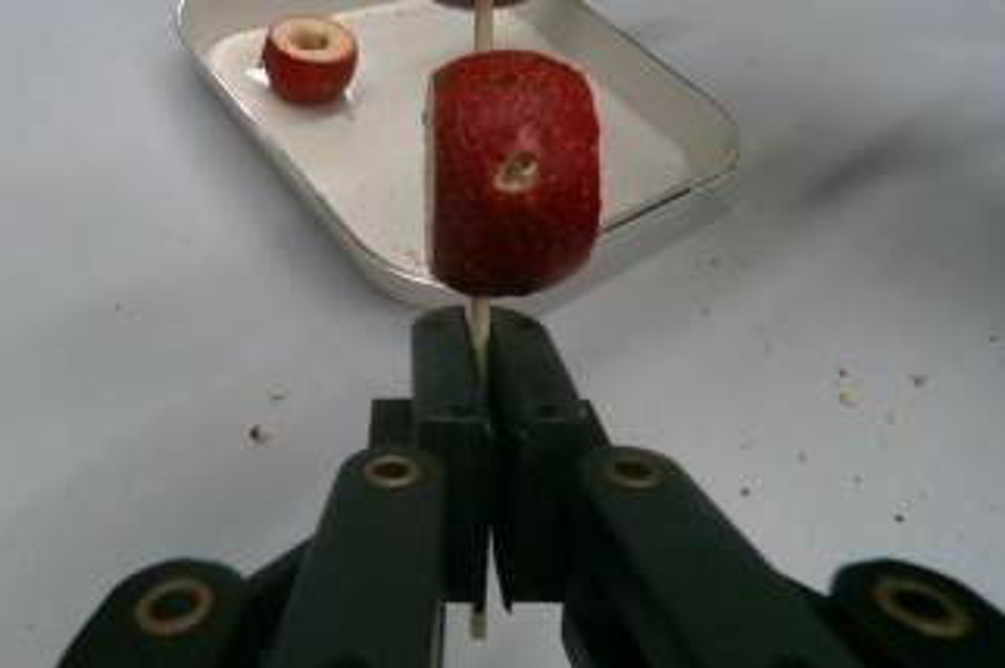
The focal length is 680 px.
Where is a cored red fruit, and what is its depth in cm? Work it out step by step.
Location: (510, 107)
Endpoints: (510, 51), (516, 294)
Size in pixels = √((516 - 510)² + (294 - 51)²) = 243 px
Physical size ≈ 2.6 cm
Distance = focal length · physical size / size in pixels = 680 · 2.6 / 243 = 7.3 cm
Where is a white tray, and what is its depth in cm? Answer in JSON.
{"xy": [344, 148], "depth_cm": 20.9}
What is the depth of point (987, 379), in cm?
20.3
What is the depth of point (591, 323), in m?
0.188
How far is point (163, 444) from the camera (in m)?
0.145
